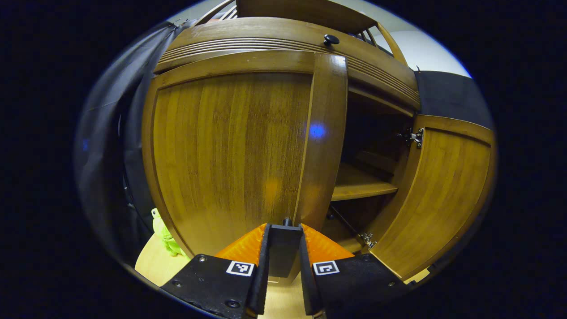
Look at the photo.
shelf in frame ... Yep
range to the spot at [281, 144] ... 12.3 cm
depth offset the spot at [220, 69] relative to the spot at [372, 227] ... -24.2 cm
